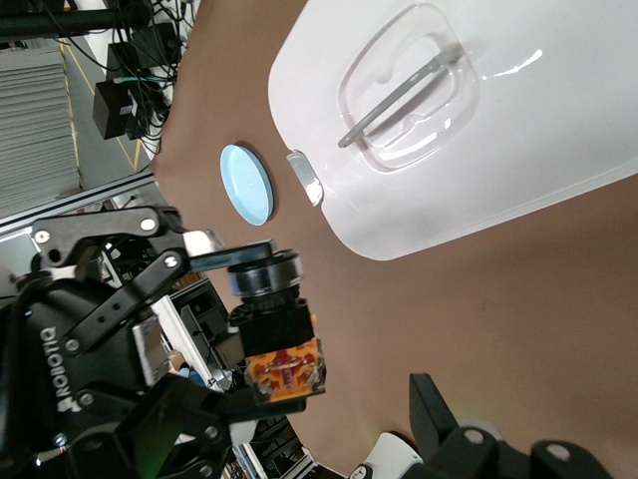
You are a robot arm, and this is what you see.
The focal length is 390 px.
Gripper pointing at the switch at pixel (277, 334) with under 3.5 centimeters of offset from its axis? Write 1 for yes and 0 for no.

1

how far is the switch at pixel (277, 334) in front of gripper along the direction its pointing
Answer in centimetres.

2.0 centimeters or so.

